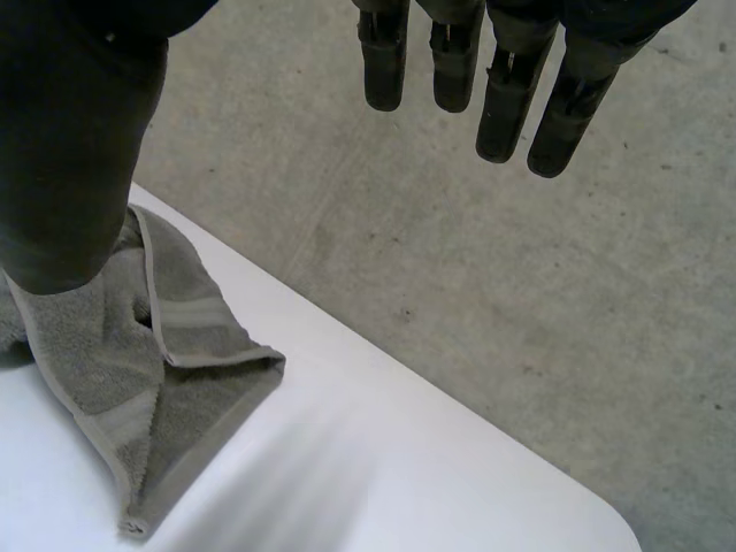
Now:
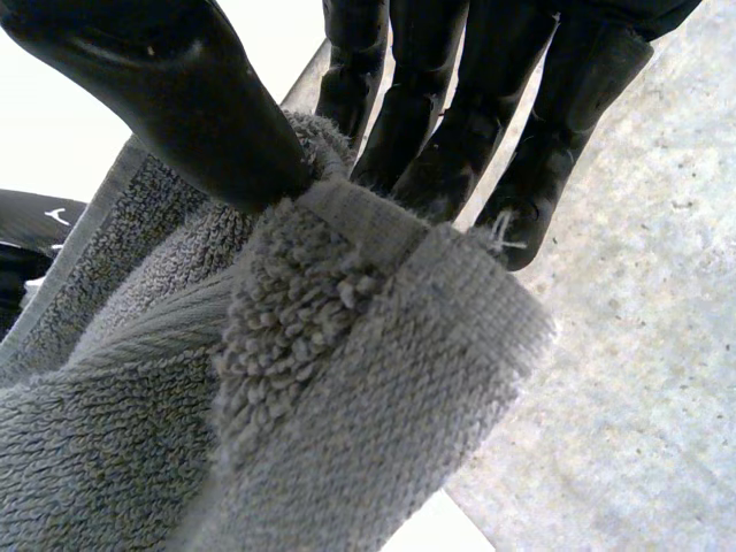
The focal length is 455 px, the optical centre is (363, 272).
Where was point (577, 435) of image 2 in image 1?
[500, 264]
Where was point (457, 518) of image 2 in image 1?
[400, 371]
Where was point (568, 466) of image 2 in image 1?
[496, 296]
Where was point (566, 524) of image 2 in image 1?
[501, 350]
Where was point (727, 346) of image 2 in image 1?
[625, 144]
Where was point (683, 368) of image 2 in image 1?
[588, 177]
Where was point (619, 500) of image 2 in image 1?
[544, 314]
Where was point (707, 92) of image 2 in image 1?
out of view
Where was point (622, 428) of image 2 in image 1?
[540, 247]
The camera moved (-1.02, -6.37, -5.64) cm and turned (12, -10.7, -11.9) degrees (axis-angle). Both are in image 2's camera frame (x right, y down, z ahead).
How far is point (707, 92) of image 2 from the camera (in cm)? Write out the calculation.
Match in image 1: out of view, so can't triangulate
Depth ≈ 64.1 cm
